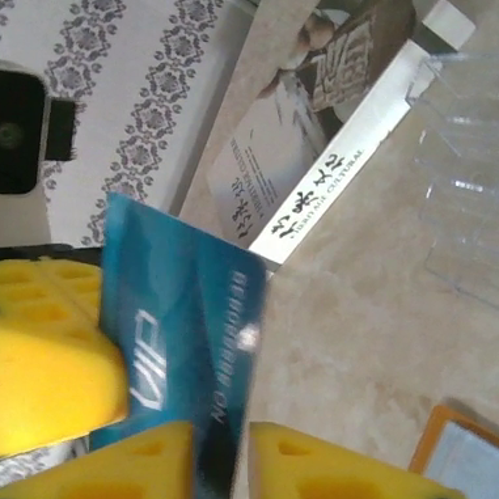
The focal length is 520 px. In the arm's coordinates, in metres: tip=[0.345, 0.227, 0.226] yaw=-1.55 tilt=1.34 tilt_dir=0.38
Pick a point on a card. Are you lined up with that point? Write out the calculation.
Card: pixel (181, 328)
Going straight down, the gripper lands at: (222, 449)
Gap right in the image ≈ 0.004 m
Gap up in the image ≈ 0.020 m
Image right, in the arm's axes = (cos(yaw), sin(yaw)) = (cos(-1.55), sin(-1.55)) = (0.021, -1.000)
Image up, in the arm's axes = (-sin(yaw), cos(yaw)) = (1.000, 0.021)
Move = gap right · image right + gap up · image up = 0.004 · (0.021, -1.000) + 0.020 · (1.000, 0.021) = (0.020, -0.004) m
Goal = tip + move = (0.345, 0.227) + (0.020, -0.004) = (0.365, 0.223) m
Distance to move = √(0.020² + (-0.004)²) = 0.02040 m
Lined up (within 0.02 m)? 0.02040 ≥ 0.02, so no
